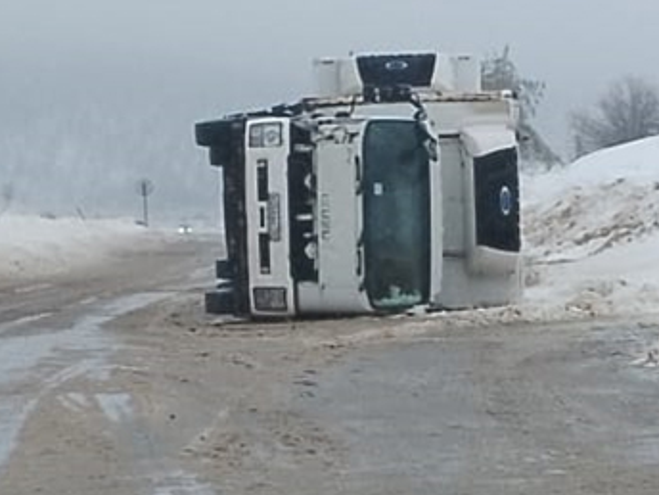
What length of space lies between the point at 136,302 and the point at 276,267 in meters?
6.88

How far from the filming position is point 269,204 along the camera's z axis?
2046cm

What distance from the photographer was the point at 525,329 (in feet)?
62.0

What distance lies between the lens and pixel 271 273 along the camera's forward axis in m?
20.8

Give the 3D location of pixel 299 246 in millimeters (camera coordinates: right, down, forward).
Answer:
(-330, -10, 20784)

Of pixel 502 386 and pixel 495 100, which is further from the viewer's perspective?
pixel 495 100

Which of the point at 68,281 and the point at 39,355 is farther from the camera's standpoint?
the point at 68,281

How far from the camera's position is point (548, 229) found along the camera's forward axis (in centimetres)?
4351

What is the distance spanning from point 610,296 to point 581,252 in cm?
1154

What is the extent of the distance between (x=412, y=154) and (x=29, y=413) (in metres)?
8.51

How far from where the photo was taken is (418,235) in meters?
20.7

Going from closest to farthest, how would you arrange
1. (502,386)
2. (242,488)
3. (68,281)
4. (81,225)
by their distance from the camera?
(242,488), (502,386), (68,281), (81,225)

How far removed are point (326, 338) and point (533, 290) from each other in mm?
6142

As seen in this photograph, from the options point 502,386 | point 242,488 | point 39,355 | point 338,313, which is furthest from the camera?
point 338,313

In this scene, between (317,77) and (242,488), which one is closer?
(242,488)

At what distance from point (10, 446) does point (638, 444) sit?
371cm

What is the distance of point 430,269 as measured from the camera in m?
20.9

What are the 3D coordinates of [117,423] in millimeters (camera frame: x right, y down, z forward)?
(-1372, 1138, 12123)

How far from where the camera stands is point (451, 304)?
21500mm

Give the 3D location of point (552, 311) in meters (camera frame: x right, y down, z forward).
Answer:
(2.45, 0.70, 20.35)

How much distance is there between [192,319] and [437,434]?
1179cm

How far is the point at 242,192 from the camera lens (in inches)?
814

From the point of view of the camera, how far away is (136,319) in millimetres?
23108
